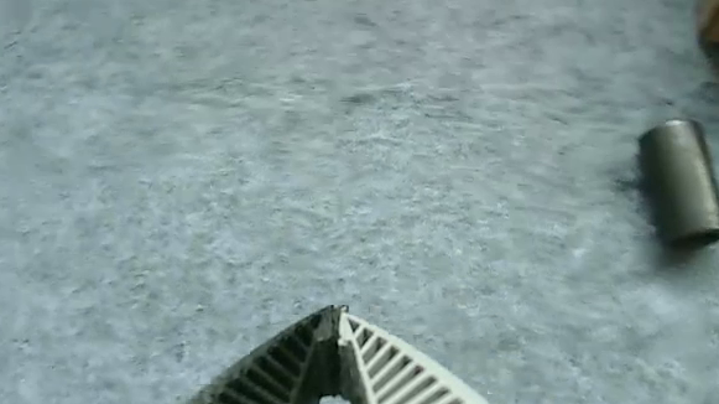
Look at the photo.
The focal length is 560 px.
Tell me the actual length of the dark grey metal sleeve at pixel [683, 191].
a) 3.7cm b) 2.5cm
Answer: a
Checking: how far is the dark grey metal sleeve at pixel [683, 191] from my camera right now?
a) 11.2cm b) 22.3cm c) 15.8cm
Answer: c
